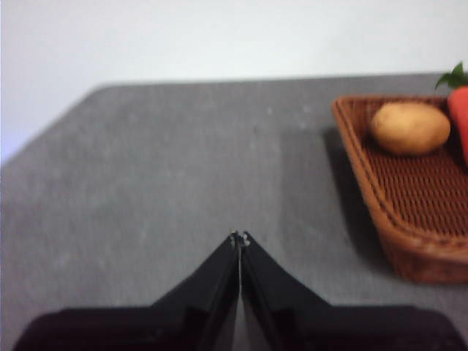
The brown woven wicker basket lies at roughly 32.9 cm from the camera.
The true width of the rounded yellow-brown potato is 6.0 cm.
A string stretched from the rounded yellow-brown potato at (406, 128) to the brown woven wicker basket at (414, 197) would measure 8.1 cm.
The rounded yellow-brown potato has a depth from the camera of 36.4 cm.
